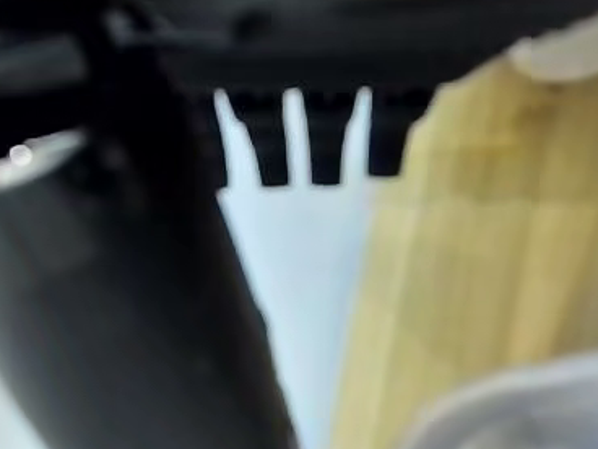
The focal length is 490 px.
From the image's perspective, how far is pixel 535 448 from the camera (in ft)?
0.522

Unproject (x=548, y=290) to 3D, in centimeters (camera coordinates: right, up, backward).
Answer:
(9.1, -2.4, -17.6)

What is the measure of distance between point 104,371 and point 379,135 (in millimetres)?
75

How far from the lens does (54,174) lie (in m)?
0.048

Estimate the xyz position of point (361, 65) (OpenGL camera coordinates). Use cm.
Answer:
(0.8, 2.0, -6.0)

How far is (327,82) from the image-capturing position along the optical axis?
0.215ft

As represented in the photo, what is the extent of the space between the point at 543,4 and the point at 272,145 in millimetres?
74

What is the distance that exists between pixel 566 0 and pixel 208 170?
1.77 inches

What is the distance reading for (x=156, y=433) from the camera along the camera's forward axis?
65 mm

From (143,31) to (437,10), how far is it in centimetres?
3.2

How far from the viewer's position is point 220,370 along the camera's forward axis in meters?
0.065

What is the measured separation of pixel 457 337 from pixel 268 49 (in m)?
0.173

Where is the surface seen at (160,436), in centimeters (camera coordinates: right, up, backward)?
(-1.8, -2.7, -6.6)

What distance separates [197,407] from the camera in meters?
0.066

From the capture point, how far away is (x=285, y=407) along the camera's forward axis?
0.259ft

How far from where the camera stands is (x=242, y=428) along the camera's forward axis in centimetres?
7.1

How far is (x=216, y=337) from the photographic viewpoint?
0.207 ft
